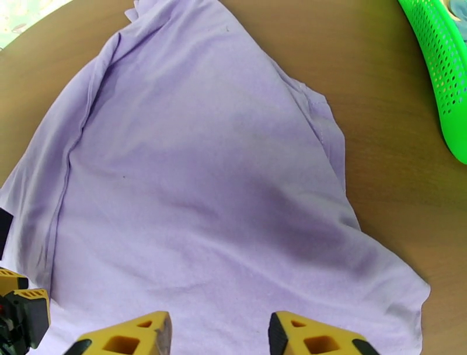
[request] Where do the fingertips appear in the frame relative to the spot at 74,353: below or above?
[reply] above
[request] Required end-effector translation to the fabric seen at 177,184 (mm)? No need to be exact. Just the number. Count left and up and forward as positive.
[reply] [42, 3, 116]
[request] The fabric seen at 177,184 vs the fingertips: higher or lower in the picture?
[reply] higher
